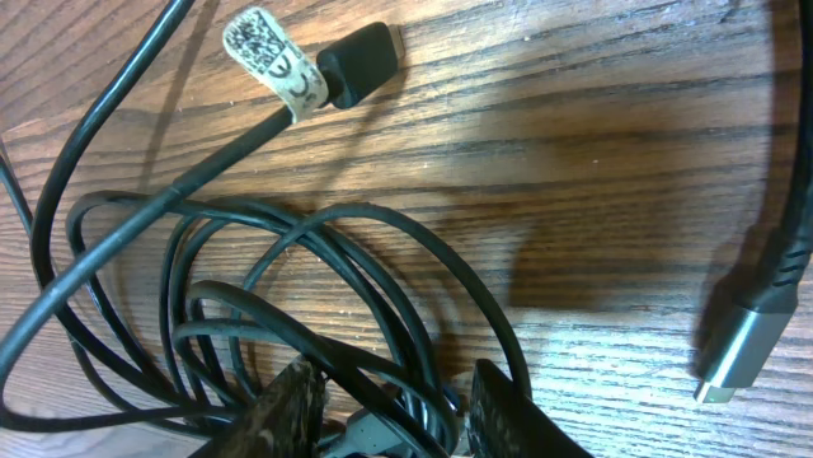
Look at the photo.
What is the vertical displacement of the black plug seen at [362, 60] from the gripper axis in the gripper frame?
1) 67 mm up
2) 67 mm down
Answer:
1)
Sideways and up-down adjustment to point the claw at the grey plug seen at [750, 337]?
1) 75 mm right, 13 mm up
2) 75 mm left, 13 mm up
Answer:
1)
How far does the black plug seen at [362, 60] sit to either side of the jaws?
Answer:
9 mm left.
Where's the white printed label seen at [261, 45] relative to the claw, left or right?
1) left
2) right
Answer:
1)
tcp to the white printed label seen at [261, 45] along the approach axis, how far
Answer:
10 mm.
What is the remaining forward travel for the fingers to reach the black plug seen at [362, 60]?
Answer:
25 mm.
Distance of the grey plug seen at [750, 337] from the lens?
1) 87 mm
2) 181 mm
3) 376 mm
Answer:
1)
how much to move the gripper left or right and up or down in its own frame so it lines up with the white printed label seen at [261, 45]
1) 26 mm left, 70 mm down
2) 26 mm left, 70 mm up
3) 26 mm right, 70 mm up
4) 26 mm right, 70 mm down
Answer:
2)
